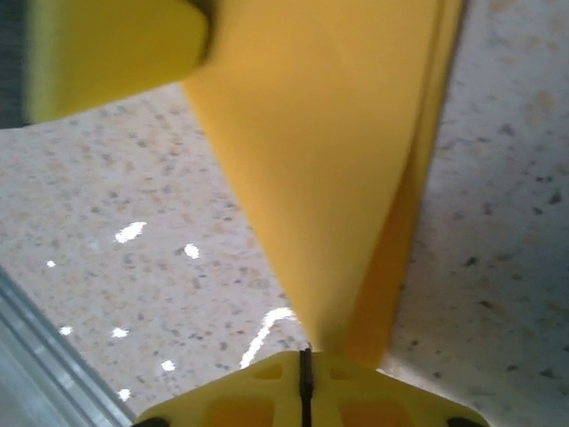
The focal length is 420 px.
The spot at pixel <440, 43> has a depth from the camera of 2.8 inches.
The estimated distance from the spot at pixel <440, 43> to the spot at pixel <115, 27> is 2.3 inches.
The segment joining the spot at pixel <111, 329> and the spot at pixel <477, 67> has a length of 7.1 inches.
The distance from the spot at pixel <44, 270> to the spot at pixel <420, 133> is 8.2 inches.
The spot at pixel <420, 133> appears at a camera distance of 3.0 inches.
